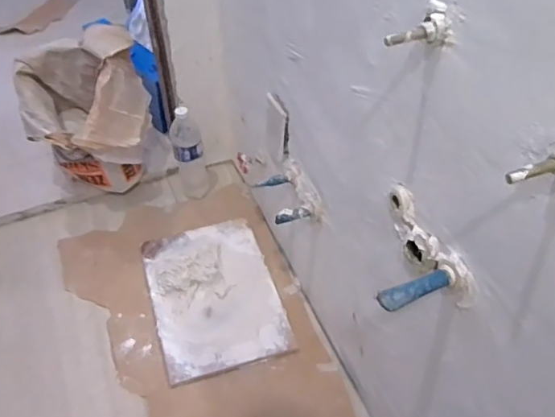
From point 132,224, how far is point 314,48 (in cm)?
75.5

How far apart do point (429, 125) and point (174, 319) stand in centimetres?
75.3

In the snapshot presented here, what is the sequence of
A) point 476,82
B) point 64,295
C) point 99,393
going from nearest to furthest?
point 476,82 → point 99,393 → point 64,295

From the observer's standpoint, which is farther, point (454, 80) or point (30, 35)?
point (30, 35)

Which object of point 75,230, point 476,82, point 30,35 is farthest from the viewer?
point 30,35

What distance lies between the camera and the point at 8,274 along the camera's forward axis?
1196mm

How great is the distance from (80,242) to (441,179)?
1.00 metres

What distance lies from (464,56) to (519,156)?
109 millimetres

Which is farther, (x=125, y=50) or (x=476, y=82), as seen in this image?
(x=125, y=50)

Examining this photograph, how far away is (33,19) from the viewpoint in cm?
189.2

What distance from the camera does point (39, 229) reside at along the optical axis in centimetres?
127.6

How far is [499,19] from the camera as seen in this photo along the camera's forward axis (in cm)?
43.4

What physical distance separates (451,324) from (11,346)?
3.226ft

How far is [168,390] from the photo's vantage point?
0.98 metres

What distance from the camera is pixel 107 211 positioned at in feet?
4.34

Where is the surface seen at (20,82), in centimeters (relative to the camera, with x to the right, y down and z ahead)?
(-60.7, -29.3, 114.8)

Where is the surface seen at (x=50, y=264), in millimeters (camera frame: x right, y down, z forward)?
(-590, 146, 1209)

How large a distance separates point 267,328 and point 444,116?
2.266ft

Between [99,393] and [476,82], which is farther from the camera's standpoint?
[99,393]

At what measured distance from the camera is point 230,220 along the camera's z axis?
4.203 ft

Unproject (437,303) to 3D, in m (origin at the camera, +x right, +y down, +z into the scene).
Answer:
(0.209, 0.126, 0.631)

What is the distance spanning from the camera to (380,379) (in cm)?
86.4

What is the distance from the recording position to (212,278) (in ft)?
3.71
